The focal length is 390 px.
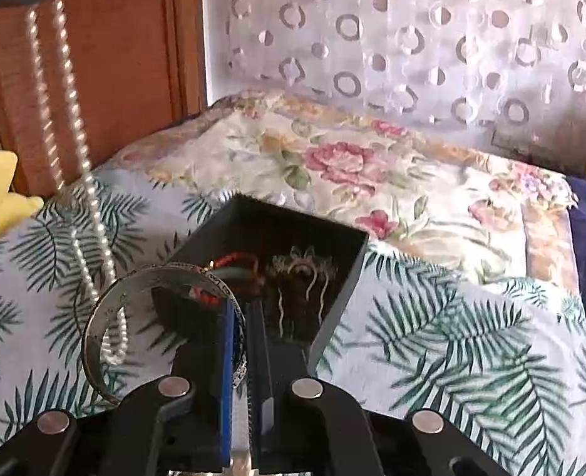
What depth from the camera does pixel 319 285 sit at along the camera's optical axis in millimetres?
330

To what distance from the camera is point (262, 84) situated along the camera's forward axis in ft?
7.107

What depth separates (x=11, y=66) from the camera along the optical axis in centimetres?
66.7

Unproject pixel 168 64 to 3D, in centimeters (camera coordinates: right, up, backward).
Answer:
(-42.8, 61.7, -121.7)

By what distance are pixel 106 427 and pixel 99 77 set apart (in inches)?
45.40

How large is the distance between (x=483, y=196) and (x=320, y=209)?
0.509m

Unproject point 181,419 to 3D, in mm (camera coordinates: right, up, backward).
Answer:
(-22, -39, -73)

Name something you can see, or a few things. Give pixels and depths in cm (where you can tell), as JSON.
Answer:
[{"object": "silver bangle", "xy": [110, 310]}, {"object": "floral quilt", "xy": [367, 170], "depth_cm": 109.7}, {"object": "black jewelry box", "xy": [342, 282]}, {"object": "necklace", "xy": [76, 120]}]

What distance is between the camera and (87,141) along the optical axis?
99.7 centimetres

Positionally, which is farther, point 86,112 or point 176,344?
point 86,112

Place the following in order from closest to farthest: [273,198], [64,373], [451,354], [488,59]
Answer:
[64,373] → [451,354] → [273,198] → [488,59]

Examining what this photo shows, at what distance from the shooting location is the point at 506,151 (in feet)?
5.938

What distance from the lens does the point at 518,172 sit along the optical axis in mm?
1143

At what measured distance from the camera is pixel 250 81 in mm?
2184

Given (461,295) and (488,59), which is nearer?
(461,295)

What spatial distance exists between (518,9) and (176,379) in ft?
6.702

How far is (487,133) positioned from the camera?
1.817 metres

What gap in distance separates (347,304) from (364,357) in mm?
54
